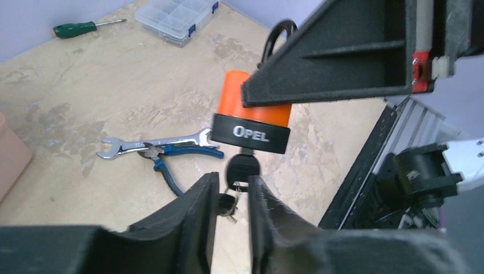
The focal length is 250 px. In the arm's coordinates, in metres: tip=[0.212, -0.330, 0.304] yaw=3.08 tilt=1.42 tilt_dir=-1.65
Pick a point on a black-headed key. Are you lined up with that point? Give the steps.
Black-headed key: at (242, 169)
Going straight down, the gripper lands at: (232, 179)
Error right in the picture ≈ 0.006 m
Error up in the picture ≈ 0.003 m
Picture right, in the arm's axes = (cos(yaw), sin(yaw)) = (cos(3.08), sin(3.08)) = (-0.998, 0.062)
Picture up, in the arm's axes = (-sin(yaw), cos(yaw)) = (-0.062, -0.998)
Move = error right × picture right + error up × picture up = 0.006 × (-0.998, 0.062) + 0.003 × (-0.062, -0.998) = (-0.006, -0.003) m
Target = tip + move = (0.212, -0.330) + (-0.006, -0.003) = (0.206, -0.333) m
Length of the move = √((-0.006)² + (-0.003)²) = 0.007 m
Lined up (within 0.02 m)? 0.007 < 0.02, so yes
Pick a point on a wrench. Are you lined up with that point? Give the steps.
Wrench: at (130, 145)
Going straight down, the gripper lands at: (232, 179)
Error right in the picture ≈ -0.173 m
Error up in the picture ≈ 0.174 m
Picture right, in the arm's axes = (cos(yaw), sin(yaw)) = (cos(3.08), sin(3.08)) = (-0.998, 0.062)
Picture up, in the arm's axes = (-sin(yaw), cos(yaw)) = (-0.062, -0.998)
Move = error right × picture right + error up × picture up = -0.173 × (-0.998, 0.062) + 0.174 × (-0.062, -0.998) = (0.162, -0.184) m
Target = tip + move = (0.212, -0.330) + (0.162, -0.184) = (0.374, -0.514) m
Length of the move = √(0.162² + (-0.184)²) = 0.245 m
Lined up (within 0.02 m)? 0.245 ≥ 0.02, so no
